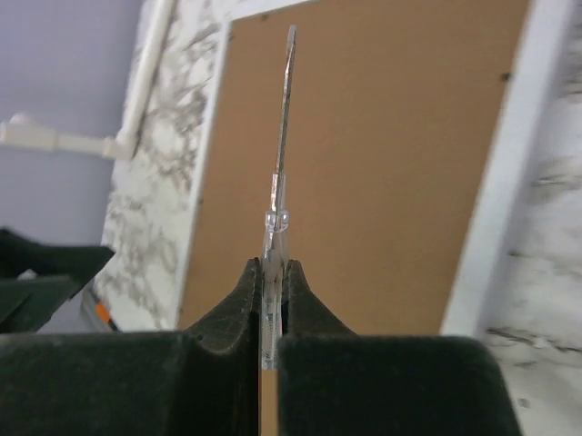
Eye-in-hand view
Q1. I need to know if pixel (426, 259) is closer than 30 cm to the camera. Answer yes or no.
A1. yes

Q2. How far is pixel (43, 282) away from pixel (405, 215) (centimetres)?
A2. Roughly 29 cm in a straight line.

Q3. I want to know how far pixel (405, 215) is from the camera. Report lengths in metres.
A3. I'd estimate 0.24 m.

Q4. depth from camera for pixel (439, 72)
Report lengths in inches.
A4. Roughly 9 in from the viewpoint.

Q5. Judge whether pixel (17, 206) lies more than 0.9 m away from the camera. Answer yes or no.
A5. no

